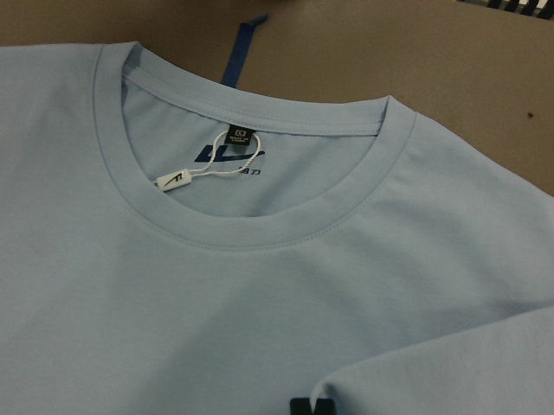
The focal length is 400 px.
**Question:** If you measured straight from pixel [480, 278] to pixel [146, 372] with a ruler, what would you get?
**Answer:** roughly 177 mm

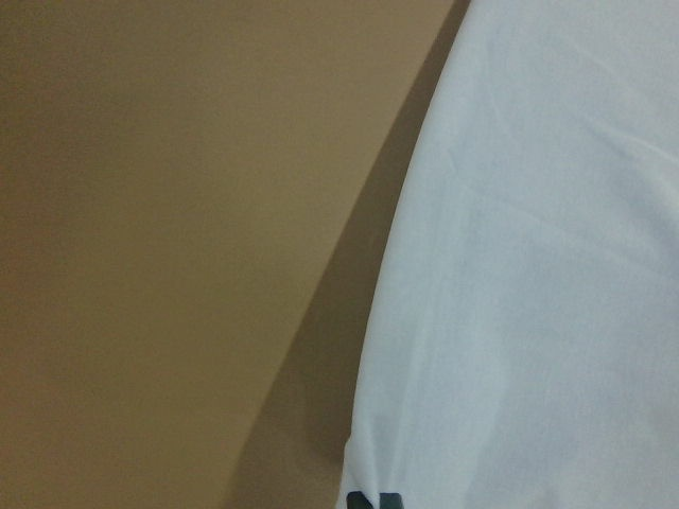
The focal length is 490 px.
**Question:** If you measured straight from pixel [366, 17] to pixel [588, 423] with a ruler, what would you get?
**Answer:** roughly 203 mm

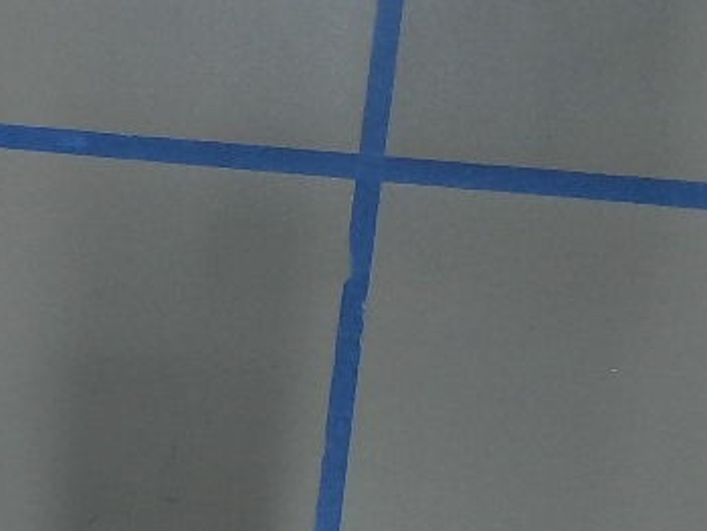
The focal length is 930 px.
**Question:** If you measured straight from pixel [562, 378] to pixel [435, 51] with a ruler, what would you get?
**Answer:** roughly 136 mm

